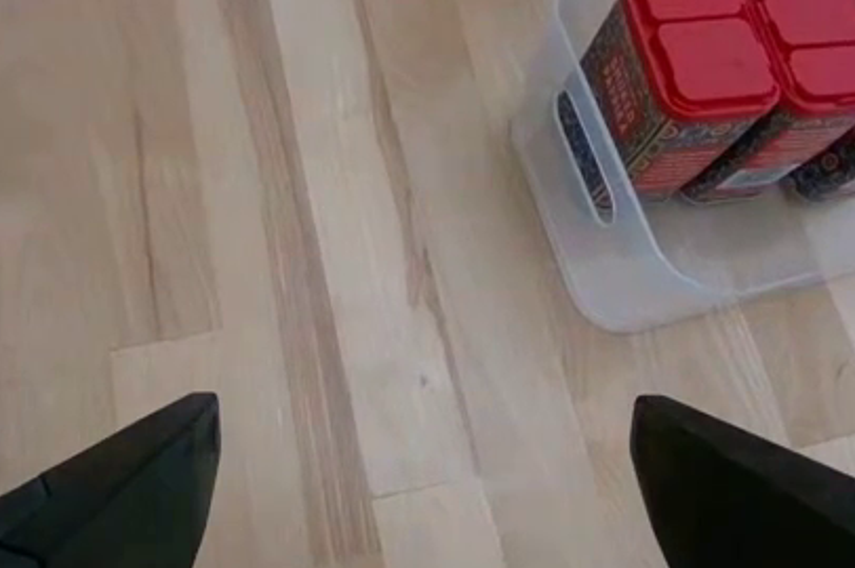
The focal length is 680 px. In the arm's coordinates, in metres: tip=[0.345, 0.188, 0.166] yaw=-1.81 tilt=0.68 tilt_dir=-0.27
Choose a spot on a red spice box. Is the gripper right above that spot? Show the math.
Red spice box: at (828, 59)
Spot straight below the gripper: (373, 480)
Offset right in the picture ≈ 0.165 m
Offset up in the picture ≈ 0.148 m
Picture right, in the arm's axes = (cos(yaw), sin(yaw)) = (cos(-1.81), sin(-1.81)) = (-0.237, -0.972)
Picture up, in the arm's axes = (-sin(yaw), cos(yaw)) = (0.972, -0.237)
Move = offset right * picture right + offset up * picture up = 0.165 * (-0.237, -0.972) + 0.148 * (0.972, -0.237) = (0.105, -0.195) m
Target = tip + move = (0.345, 0.188) + (0.105, -0.195) = (0.450, -0.007) m
Distance to move = sqrt(0.105^2 + (-0.195)^2) = 0.221 m
Lined up (within 0.02 m)? 0.221 >= 0.02, so no
